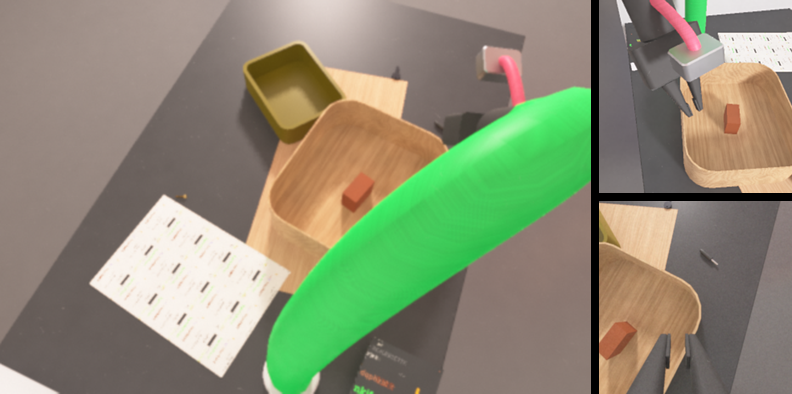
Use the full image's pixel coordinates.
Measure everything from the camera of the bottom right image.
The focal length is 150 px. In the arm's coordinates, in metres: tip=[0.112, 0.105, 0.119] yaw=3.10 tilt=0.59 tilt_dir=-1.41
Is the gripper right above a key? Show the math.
Key: at (668, 202)
Going straight down, the gripper lands at: (689, 324)
Offset right in the image ≈ -0.049 m
Offset up in the image ≈ 0.287 m
Image right, in the arm's axes = (cos(yaw), sin(yaw)) = (cos(3.10), sin(3.10)) = (-0.999, 0.042)
Image up, in the arm's axes = (-sin(yaw), cos(yaw)) = (-0.042, -0.999)
Move = offset right * image right + offset up * image up = -0.049 * (-0.999, 0.042) + 0.287 * (-0.042, -0.999) = (0.037, -0.289) m
Target = tip + move = (0.112, 0.105) + (0.037, -0.289) = (0.149, -0.184) m
Length of the move = sqrt(0.037^2 + (-0.289)^2) = 0.291 m
Lined up (within 0.02 m)? 0.291 >= 0.02, so no
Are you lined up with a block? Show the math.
Block: at (616, 339)
Going straight down, the gripper lands at: (689, 324)
Offset right in the image ≈ -0.129 m
Offset up in the image ≈ -0.025 m
Image right, in the arm's axes = (cos(yaw), sin(yaw)) = (cos(3.10), sin(3.10)) = (-0.999, 0.042)
Image up, in the arm's axes = (-sin(yaw), cos(yaw)) = (-0.042, -0.999)
Move = offset right * image right + offset up * image up = -0.129 * (-0.999, 0.042) + (-0.025) * (-0.042, -0.999) = (0.130, 0.020) m
Target = tip + move = (0.112, 0.105) + (0.130, 0.020) = (0.242, 0.125) m
Length of the move = sqrt(0.130^2 + 0.020^2) = 0.132 m
Lined up (within 0.02 m)? 0.132 >= 0.02, so no
